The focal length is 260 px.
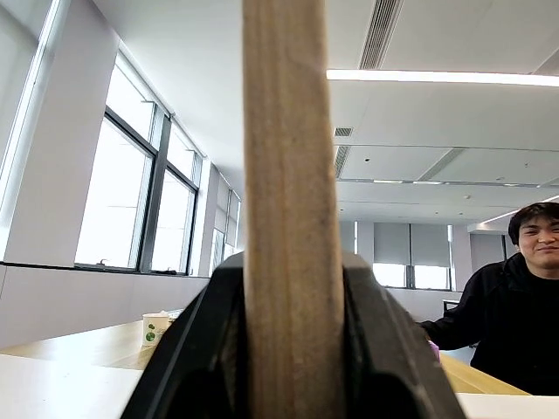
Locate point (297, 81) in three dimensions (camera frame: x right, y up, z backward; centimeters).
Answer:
(0.2, 3.7, -6.6)

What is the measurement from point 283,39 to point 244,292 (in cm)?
6.5

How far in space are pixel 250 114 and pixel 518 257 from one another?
1.175 m

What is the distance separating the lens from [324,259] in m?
0.061

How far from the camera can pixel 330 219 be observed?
6.3cm

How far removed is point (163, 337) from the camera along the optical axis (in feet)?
0.187

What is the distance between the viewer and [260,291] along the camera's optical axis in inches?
2.42

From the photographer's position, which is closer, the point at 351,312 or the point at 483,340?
the point at 351,312

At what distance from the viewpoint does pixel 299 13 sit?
0.068m

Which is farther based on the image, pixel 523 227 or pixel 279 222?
pixel 523 227

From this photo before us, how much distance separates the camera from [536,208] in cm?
87.9

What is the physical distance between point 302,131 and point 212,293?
0.149ft

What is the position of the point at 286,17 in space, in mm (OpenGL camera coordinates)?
(0, 54, -68)

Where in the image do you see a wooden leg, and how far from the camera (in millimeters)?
[293,148], 64 millimeters

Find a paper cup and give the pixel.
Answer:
(155,328)

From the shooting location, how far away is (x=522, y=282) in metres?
0.870

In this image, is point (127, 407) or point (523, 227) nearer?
point (127, 407)

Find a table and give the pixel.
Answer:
(79, 348)

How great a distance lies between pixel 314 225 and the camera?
0.062m
